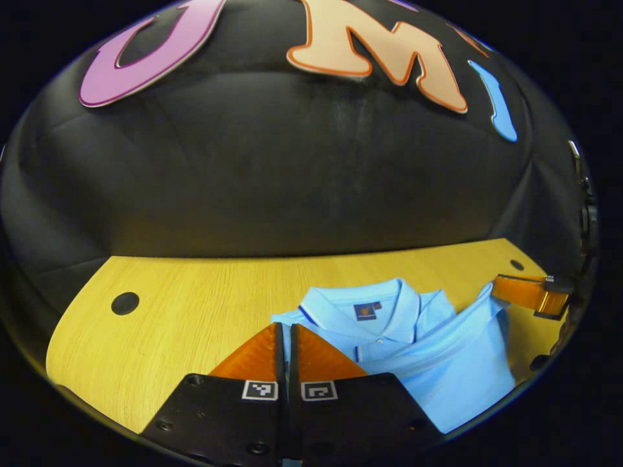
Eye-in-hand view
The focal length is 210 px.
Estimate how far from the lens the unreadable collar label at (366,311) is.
I'd estimate 25.2 cm.
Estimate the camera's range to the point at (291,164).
About 25.5 cm.
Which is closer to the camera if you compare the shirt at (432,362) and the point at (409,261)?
That would be the shirt at (432,362).
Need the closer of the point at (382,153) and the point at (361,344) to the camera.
That's the point at (361,344).
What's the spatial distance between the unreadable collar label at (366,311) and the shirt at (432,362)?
Around 12.3 cm, point to point.
